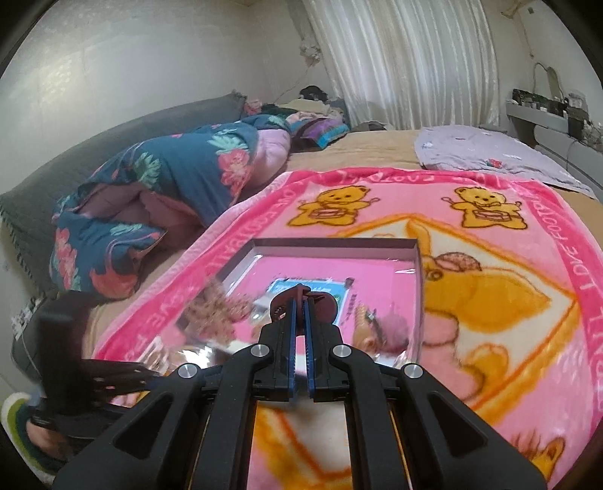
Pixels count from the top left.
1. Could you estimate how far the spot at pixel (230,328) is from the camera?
28.2 centimetres
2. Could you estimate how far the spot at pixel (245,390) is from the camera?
6.1 centimetres
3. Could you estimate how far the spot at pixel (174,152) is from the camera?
50.3 centimetres
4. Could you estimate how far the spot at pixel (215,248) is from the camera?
52.7 centimetres
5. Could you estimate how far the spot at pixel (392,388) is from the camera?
6.5 centimetres
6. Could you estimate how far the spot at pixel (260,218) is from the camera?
58.7 centimetres
